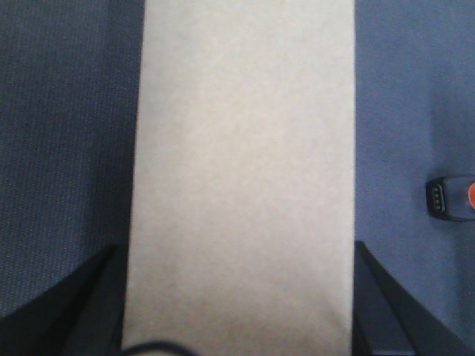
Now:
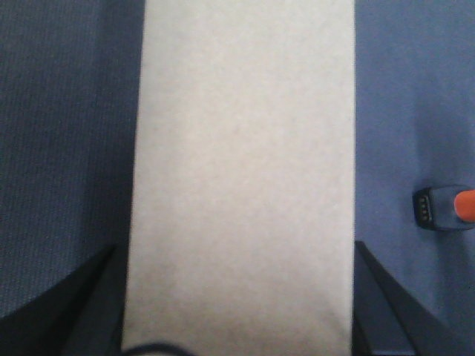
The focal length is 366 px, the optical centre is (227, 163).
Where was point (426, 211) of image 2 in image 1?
[439, 201]
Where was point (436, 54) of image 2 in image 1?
[453, 39]
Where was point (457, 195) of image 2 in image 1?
[471, 185]
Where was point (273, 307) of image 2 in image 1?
moved
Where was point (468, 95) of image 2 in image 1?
out of view
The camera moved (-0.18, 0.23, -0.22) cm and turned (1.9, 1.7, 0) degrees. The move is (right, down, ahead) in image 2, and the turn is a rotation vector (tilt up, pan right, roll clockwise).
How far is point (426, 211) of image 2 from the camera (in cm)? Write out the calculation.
Match in image 1: (439, 201)
Lens distortion: small
Corrected for the turn = (439, 201) rotated by (-1.9, -1.7, 0) degrees = (426, 213)
Disparity in y = 213 - 211 = 2 px, too small to triangulate
Depth ≈ 38.7 cm
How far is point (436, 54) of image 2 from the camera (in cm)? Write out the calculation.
Match in image 1: (453, 39)
Lens distortion: small
Corrected for the turn = (453, 39) rotated by (-1.9, -1.7, 0) degrees = (436, 54)
Disparity in x = 436 - 436 = 0 px, too small to triangulate
Depth ≈ 51.9 cm
